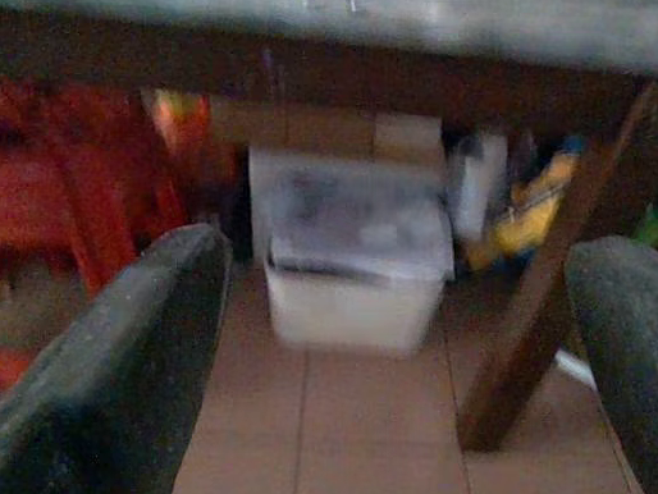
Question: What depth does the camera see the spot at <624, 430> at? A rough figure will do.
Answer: 8 centimeters.

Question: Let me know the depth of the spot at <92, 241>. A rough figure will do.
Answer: 72 centimeters.

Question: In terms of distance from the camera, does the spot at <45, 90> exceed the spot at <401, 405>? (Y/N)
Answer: N.

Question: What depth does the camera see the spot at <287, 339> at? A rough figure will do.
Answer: 103 centimeters.

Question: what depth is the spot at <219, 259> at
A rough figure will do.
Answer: 10 centimeters.

